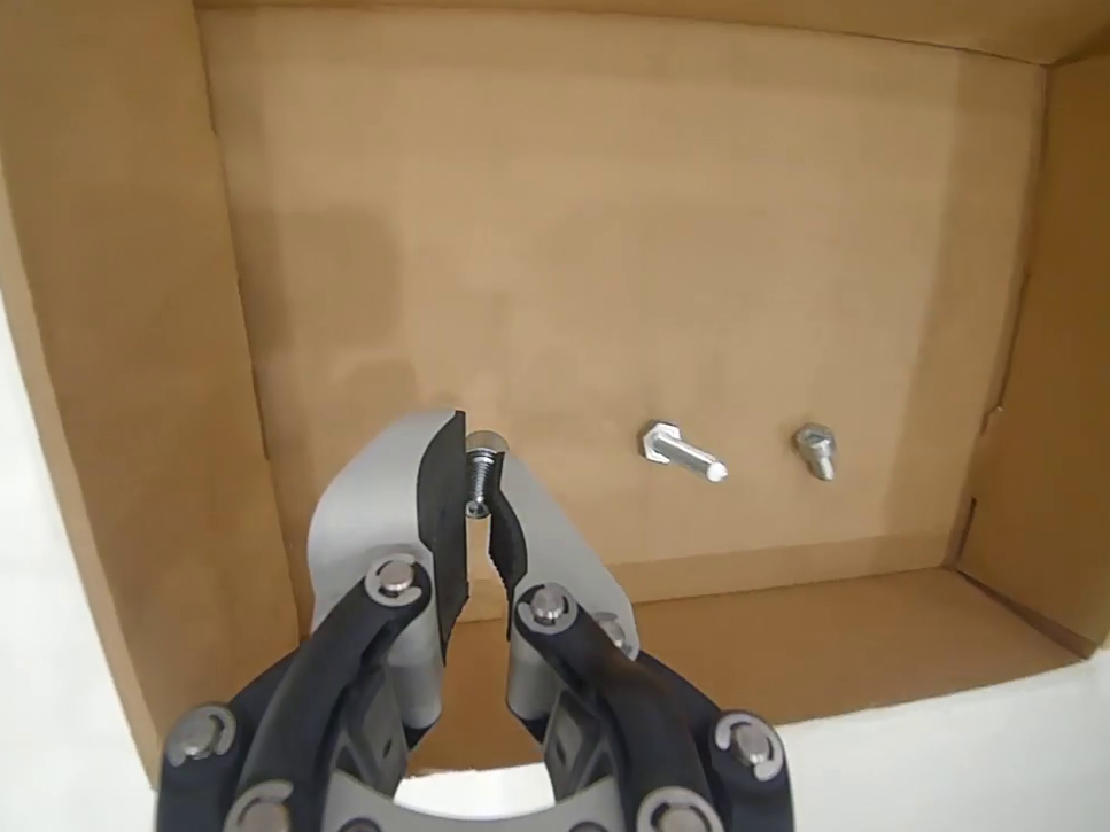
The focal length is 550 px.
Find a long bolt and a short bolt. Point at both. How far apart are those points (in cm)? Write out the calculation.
Long bolt: pixel (684, 453), depth ≈ 18.8 cm
Short bolt: pixel (815, 449), depth ≈ 20.2 cm
Difference in the image plane ≈ 5.5 cm
Depth difference = 20.2 - 18.8 = 1.4 cm
Total distance = √(difference in the image plane² + depth difference²) = √(5.5² + 1.4²) = 5.7 cm
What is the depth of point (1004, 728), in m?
0.288
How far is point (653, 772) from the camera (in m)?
0.064
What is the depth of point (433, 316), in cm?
17.8
